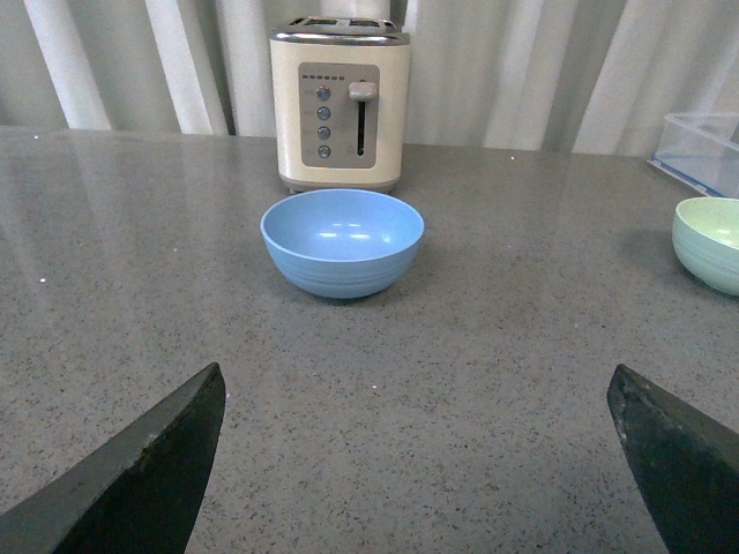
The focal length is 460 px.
1. Are my fingertips within 9.7 inches of the green bowl located at [709, 241]?
No
2. How distant is the blue bowl located at [341, 241] from the gripper fingertips? Report lengths in inches.
13.7 inches
